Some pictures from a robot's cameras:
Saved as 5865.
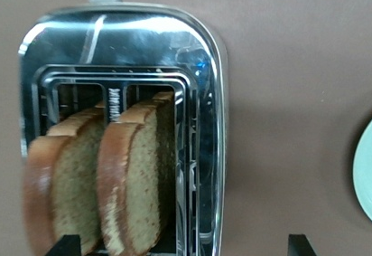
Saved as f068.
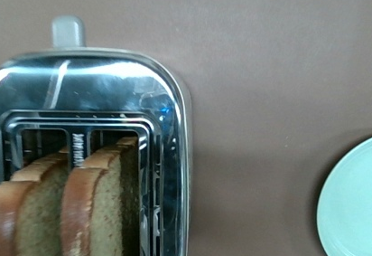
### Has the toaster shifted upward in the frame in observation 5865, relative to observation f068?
yes

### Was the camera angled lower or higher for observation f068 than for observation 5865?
higher

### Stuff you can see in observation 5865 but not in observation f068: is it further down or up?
down

